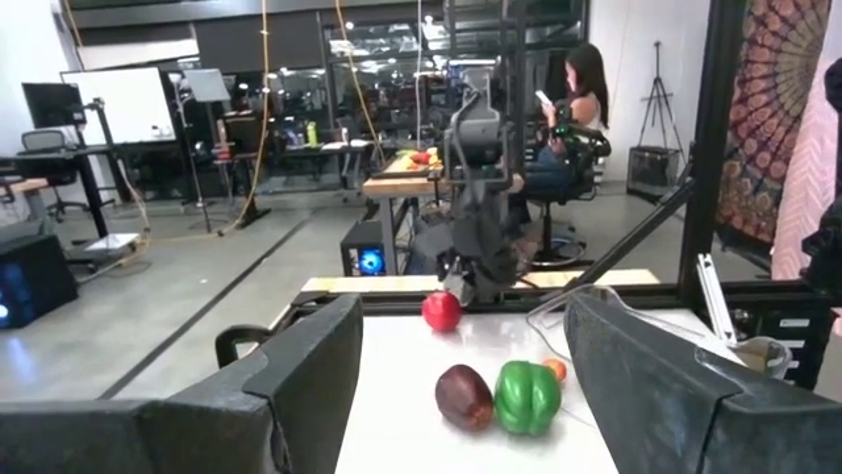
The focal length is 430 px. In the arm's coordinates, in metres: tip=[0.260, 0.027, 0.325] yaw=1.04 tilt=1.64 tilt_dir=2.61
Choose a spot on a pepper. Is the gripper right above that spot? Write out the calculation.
Pepper: pixel (528, 393)
Spot straight below the gripper: below the image
Gap right in the image: about 0.094 m
Gap up in the image: about 0.325 m
Image right, in the arm's axes = (cos(yaw), sin(yaw)) = (cos(1.04), sin(1.04)) = (0.506, 0.862)
Image up, in the arm's axes = (-sin(yaw), cos(yaw)) = (-0.862, 0.506)
Move = gap right * image right + gap up * image up = 0.094 * (0.506, 0.862) + 0.325 * (-0.862, 0.506) = (-0.233, 0.245) m
New position = tip + move = (0.260, 0.027) + (-0.233, 0.245) = (0.027, 0.272) m
Distance to move = sqrt((-0.233)^2 + 0.245^2) = 0.338 m
Lined up (within 0.02 m)? 0.338 >= 0.02, so no
